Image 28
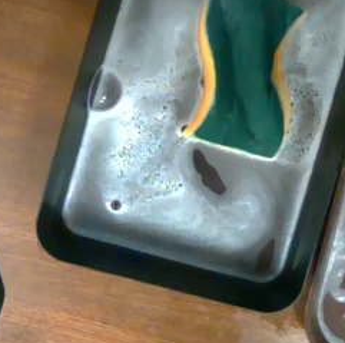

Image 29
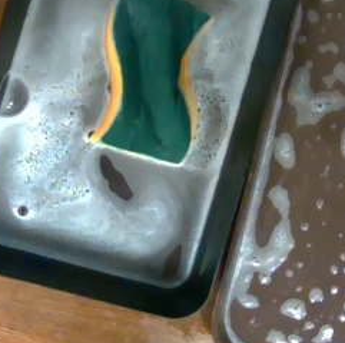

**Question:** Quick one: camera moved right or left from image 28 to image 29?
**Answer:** right

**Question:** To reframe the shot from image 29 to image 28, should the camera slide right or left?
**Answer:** left

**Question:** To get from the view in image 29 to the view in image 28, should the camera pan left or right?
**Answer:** left

